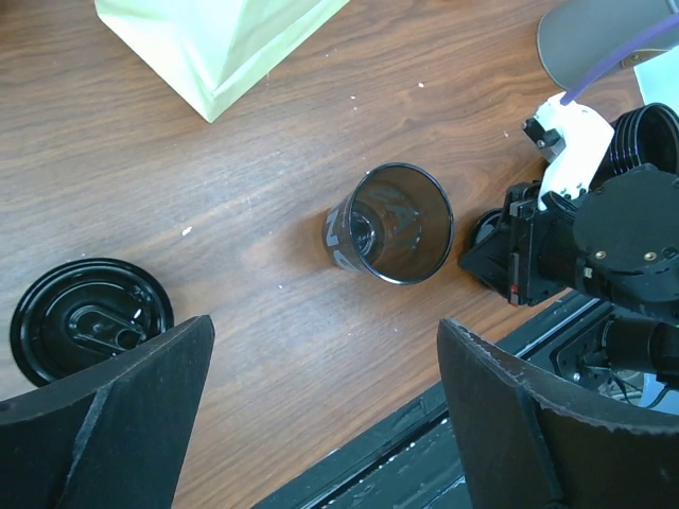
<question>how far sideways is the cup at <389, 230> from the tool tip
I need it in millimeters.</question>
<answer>50 mm to the right</answer>
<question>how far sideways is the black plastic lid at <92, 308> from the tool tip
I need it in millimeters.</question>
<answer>156 mm to the left</answer>
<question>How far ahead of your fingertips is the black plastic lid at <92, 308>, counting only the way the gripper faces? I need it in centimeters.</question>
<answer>7.3 cm</answer>
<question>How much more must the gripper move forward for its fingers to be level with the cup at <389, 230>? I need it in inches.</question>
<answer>7.6 in</answer>
